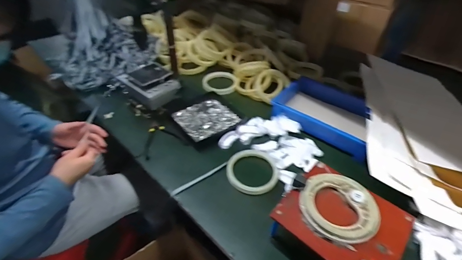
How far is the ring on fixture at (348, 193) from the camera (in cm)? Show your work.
Opposite edges: (299, 208), (378, 208)
Actual size ~ 14.5 cm
Apparent size = 378 - 299 = 79 px
Focal length ~ 250 px
Depth = focal length * actual size / apparent size = 250 * 14.5 / 79 = 45.9 cm
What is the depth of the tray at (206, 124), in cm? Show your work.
Opposite edges: (182, 136), (229, 104)
Actual size ~ 17.5 cm
Apparent size = sqrt((229 - 182)**2 + (136 - 104)**2) = 57 px
Depth = focal length * actual size / apparent size = 250 * 17.5 / 57 = 76.8 cm
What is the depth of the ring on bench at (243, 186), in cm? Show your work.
Opposite edges: (226, 172), (279, 172)
Actual size ~ 13.3 cm
Apparent size = 279 - 226 = 53 px
Depth = focal length * actual size / apparent size = 250 * 13.3 / 53 = 62.7 cm
